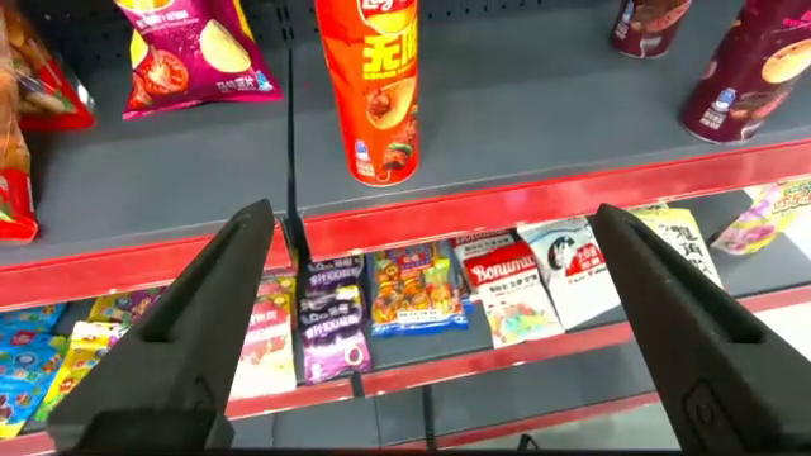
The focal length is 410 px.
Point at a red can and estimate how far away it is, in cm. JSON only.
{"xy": [378, 88], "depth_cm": 28.8}
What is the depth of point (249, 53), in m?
0.435
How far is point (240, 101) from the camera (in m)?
0.453
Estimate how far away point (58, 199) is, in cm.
37.1
